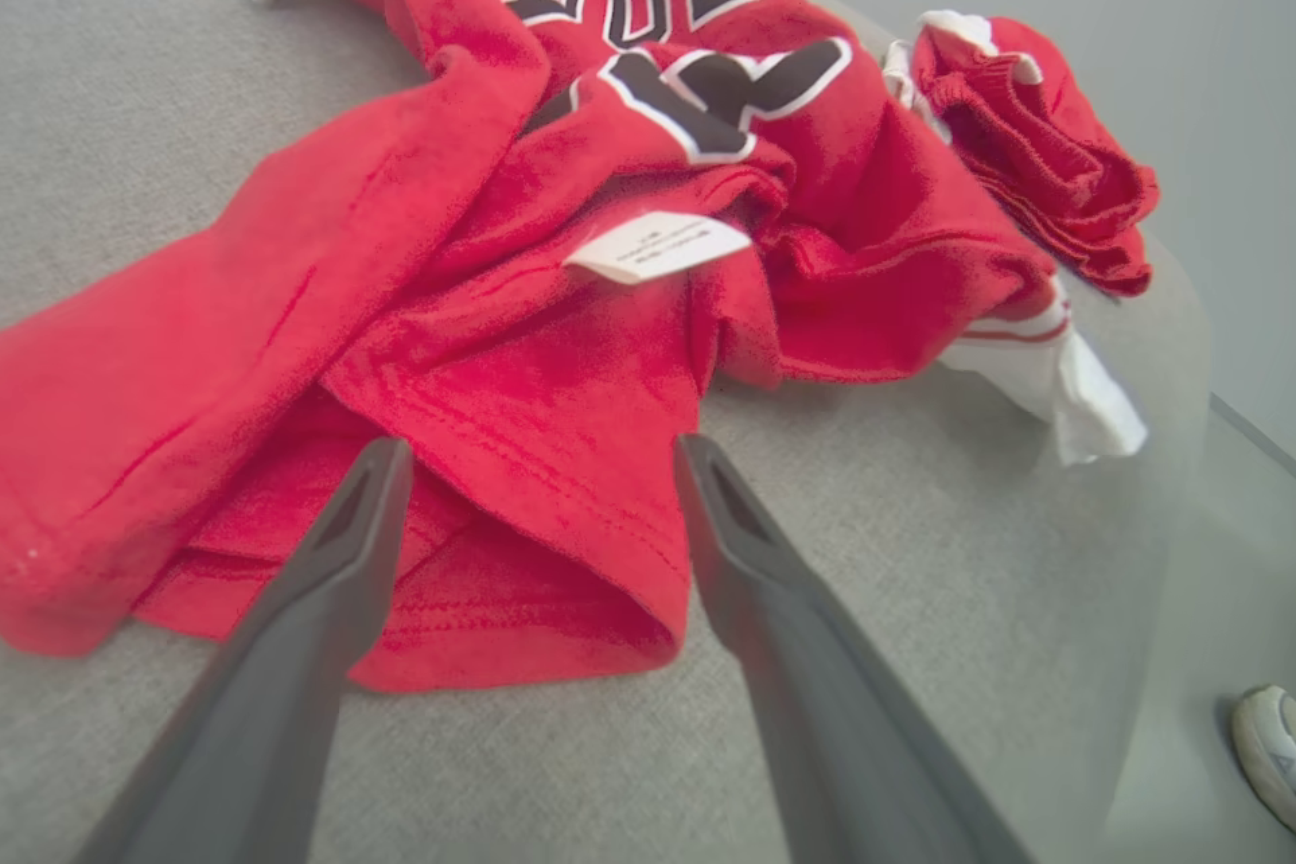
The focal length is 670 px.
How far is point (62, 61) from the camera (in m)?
0.217
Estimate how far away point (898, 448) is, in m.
0.220
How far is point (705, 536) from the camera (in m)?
0.087
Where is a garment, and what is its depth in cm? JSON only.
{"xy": [102, 462], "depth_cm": 11.5}
